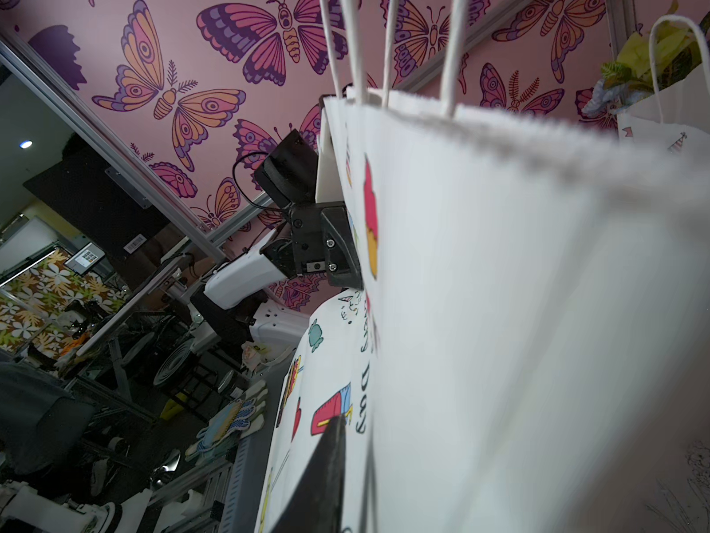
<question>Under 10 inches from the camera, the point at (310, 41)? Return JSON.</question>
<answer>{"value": false}</answer>
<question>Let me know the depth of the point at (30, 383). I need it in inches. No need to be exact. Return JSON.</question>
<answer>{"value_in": 79}</answer>
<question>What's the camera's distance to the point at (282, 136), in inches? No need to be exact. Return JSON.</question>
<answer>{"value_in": 26}</answer>
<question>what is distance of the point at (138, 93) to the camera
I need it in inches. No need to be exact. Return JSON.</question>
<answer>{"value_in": 24}</answer>
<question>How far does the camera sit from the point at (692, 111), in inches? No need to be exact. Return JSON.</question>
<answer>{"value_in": 12}</answer>
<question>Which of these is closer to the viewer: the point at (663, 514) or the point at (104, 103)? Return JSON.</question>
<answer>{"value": "point at (663, 514)"}</answer>
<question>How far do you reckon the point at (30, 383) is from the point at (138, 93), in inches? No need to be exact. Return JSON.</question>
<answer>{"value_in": 92}</answer>
